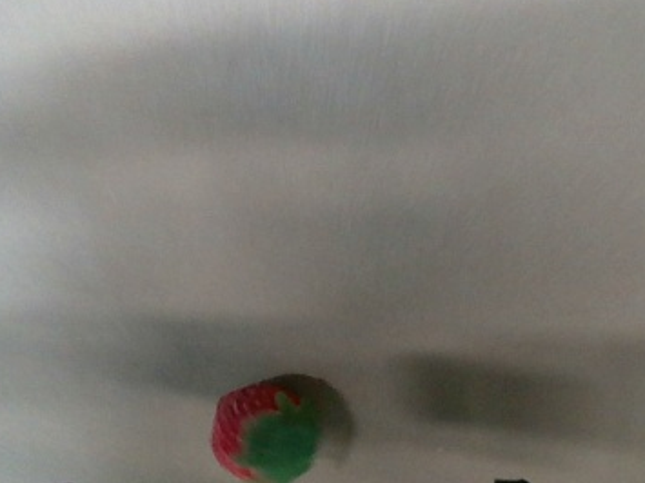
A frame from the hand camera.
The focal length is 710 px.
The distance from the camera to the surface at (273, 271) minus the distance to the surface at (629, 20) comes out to 61 mm.
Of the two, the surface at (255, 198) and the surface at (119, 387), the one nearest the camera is the surface at (255, 198).
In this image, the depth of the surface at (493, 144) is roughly 170 mm.
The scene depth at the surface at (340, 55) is 178 mm.
